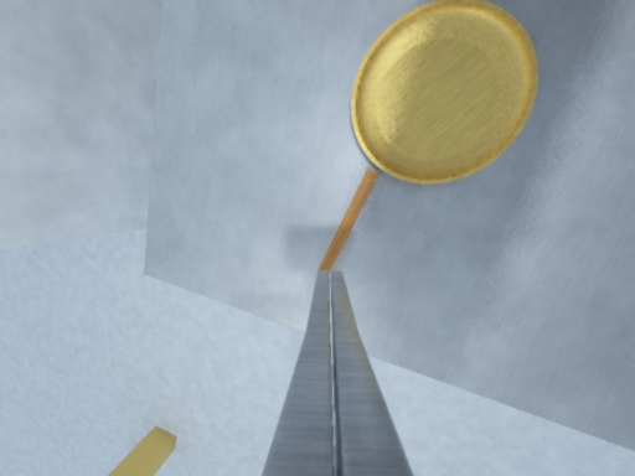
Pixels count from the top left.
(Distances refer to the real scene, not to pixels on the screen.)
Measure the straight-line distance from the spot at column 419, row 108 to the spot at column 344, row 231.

roughly 149 millimeters

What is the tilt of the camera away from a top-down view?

roughly 17°

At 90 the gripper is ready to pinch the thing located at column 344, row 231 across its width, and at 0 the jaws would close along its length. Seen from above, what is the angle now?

roughly 65°

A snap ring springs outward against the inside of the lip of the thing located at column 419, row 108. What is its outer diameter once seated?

roughly 155 millimeters

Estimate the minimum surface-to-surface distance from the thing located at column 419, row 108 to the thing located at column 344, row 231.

roughly 5 millimeters

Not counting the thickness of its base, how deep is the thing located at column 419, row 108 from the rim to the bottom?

roughly 12 millimeters

